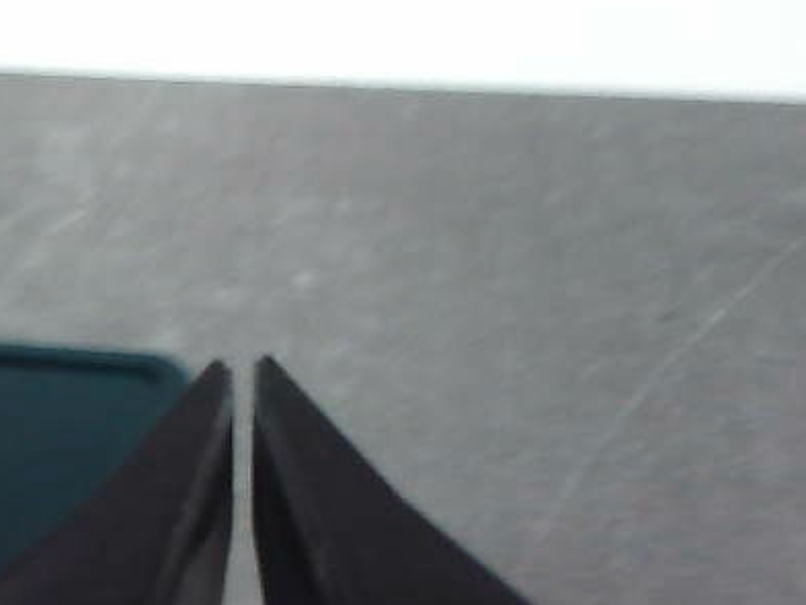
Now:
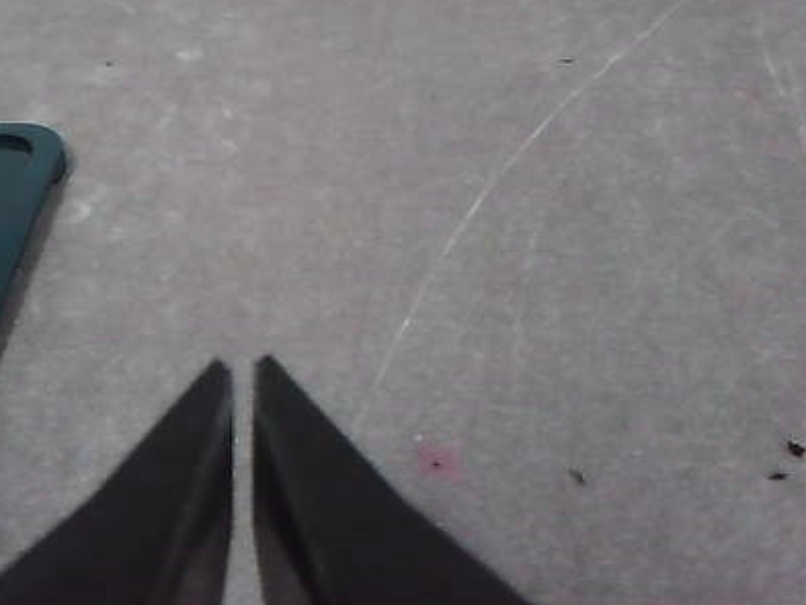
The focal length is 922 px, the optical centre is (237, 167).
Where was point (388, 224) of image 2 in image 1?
[486, 498]
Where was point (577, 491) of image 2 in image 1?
out of view
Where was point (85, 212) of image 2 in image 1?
hidden
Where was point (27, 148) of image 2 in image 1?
[155, 381]
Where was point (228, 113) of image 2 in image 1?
[339, 352]
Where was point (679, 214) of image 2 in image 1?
[769, 514]
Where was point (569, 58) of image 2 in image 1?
[668, 313]
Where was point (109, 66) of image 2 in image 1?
[232, 287]
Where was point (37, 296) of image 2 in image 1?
hidden
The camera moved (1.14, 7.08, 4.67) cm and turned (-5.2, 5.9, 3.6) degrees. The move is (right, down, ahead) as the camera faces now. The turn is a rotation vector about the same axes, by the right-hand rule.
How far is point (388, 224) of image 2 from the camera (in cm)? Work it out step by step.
In image 1: (486, 498)
Lens distortion: small
Corrected for the turn = (486, 498) rotated by (5.2, -5.9, -3.6) degrees = (398, 388)
Disparity in y = 388 - 224 = 164 px
Pixels from centre = 388 - 167 = 221 px
Depth = (focal length * move down - pixels from centre * move ahead) / disparity = (922 * 7.08 - 221 * 4.67) / 164 = (6527.76 - 1032.07) / 164 = 5495.69 / 164 = 33.5 cm
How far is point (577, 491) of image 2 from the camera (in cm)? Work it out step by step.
In image 1: out of view, so can't triangulate
Estimated depth: about 24.3 cm
